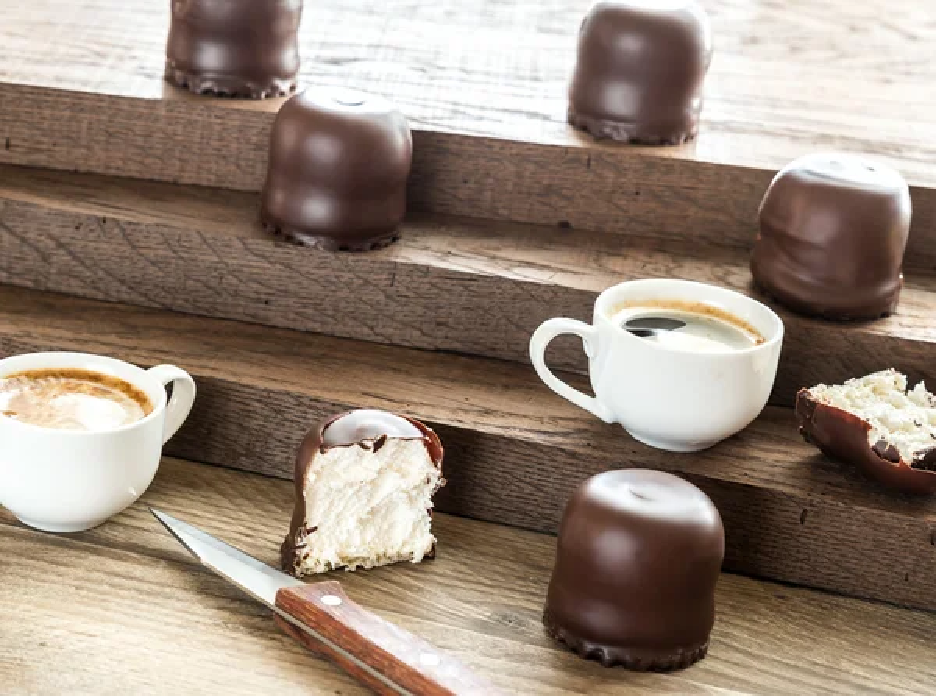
> will need to grip the white marshmallow filling at (367,506), how wide is it
47 millimetres
> Guess the length of the cup of coffee with foam at (671,361).
82 millimetres
> How wide does the cup of coffee with foam at (671,361) measure?
56 millimetres
> please estimate depth for the white coffee cup handle at (548,373)
739 millimetres
> Quick question, how long is the white coffee cup handle at (548,373)?
40 millimetres
> Determine whether the white coffee cup handle at (548,373) is narrower than 10 millimetres.
Nope
> What's the minimum gripper opening that fits around the chocolate coating at (637,571)?
50 millimetres
